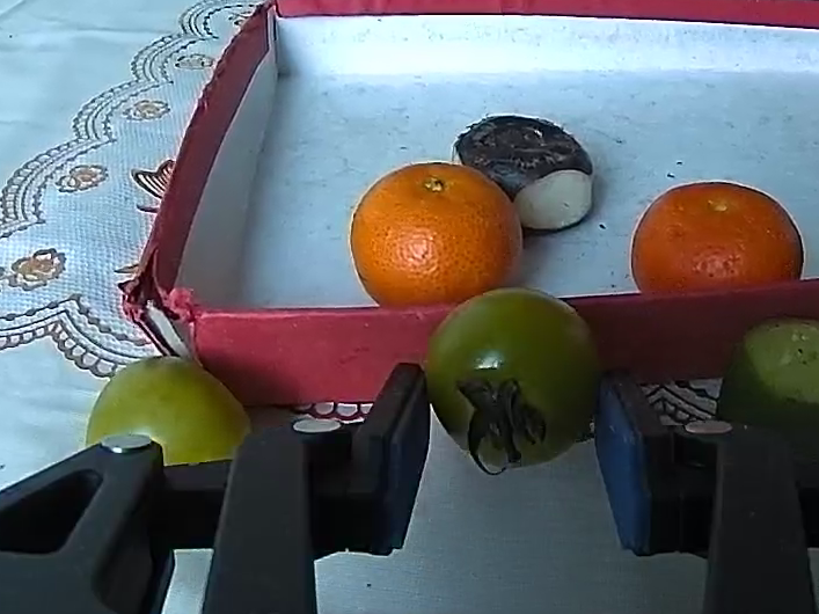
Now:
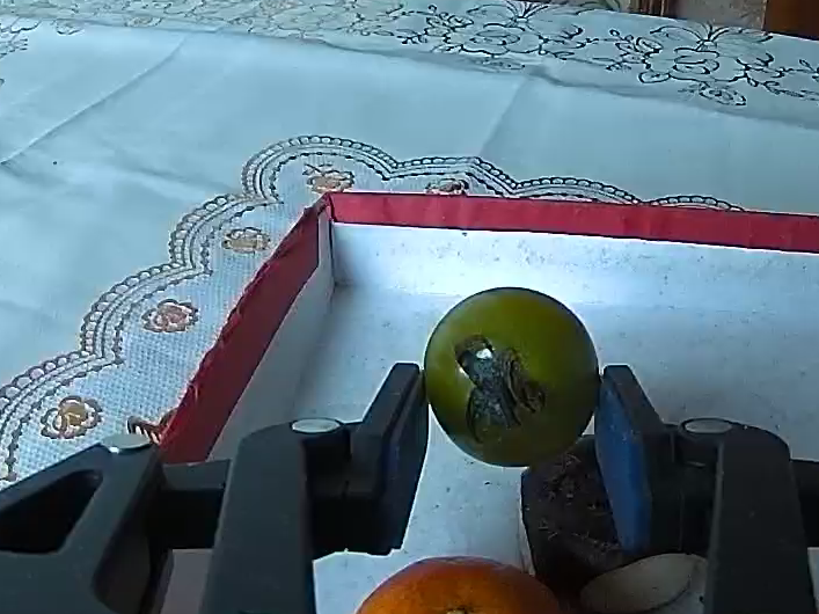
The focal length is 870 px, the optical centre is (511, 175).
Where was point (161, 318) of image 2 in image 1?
[139, 111]
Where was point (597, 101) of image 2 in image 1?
out of view
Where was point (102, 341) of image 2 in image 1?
[94, 130]
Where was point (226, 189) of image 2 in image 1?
[168, 32]
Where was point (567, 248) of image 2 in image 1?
[458, 26]
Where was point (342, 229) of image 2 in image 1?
[283, 23]
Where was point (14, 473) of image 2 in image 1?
[40, 219]
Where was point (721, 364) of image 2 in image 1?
[588, 99]
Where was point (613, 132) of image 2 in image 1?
out of view
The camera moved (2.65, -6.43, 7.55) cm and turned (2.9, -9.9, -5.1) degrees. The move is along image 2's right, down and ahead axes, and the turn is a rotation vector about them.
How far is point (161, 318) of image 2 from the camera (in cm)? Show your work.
In image 1: (139, 111)
Lens distortion: too large to triangulate
Depth ≈ 26.2 cm
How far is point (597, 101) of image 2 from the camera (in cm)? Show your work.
In image 1: out of view, so can't triangulate
Depth ≈ 43.3 cm
